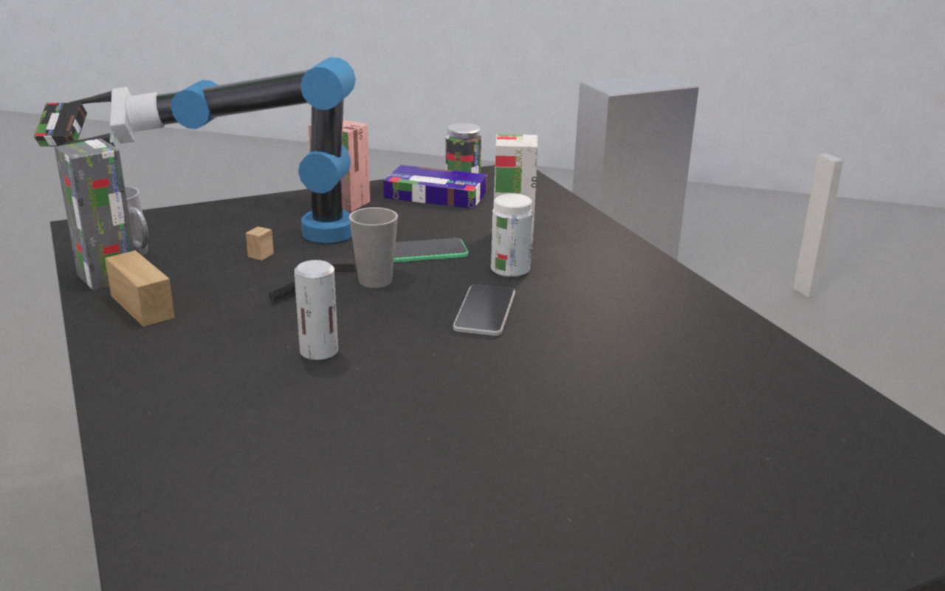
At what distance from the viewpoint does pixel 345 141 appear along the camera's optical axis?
177.9 centimetres

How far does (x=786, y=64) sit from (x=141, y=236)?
3.36m

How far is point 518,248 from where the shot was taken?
1556mm

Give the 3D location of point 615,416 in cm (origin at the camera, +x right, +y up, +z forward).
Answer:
(18.3, -15.4, 121.7)

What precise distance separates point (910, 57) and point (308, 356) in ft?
11.86

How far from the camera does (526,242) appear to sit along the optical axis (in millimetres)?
1561

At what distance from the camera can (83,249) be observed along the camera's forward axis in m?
1.49

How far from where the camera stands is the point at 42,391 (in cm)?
276.9

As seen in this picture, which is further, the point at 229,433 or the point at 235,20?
the point at 235,20

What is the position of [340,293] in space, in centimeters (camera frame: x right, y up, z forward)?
(-21.0, 0.3, 151.9)

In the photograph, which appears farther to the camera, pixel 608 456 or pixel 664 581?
pixel 608 456

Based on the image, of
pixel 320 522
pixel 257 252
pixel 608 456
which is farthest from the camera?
pixel 257 252

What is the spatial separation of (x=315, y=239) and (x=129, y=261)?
0.34 meters

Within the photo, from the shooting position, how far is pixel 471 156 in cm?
195.6

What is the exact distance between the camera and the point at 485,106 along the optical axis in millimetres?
4646

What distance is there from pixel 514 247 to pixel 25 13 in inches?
179.21

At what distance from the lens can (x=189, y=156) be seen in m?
4.73

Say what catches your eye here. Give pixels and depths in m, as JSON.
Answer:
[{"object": "jar", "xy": [464, 148], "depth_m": 1.943}, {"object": "box", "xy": [435, 186], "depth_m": 1.867}]
